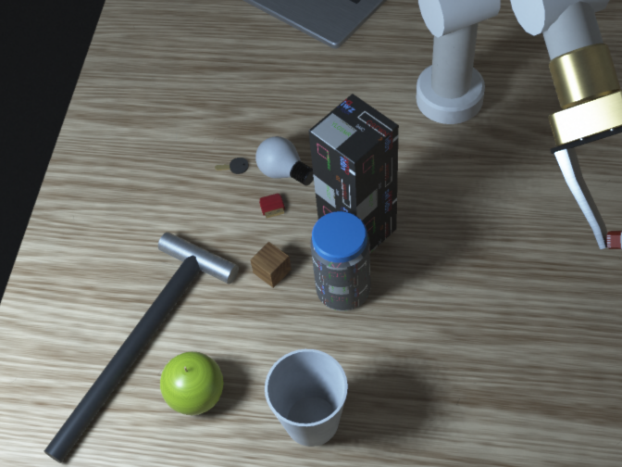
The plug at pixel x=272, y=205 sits 126 cm from the camera.
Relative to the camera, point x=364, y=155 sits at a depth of 103 cm.
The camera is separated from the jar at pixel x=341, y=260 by 107 cm.
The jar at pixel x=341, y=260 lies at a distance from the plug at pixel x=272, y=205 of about 22 cm.
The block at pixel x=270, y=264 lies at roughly 118 cm from the camera.
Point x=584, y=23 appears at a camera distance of 98 cm.
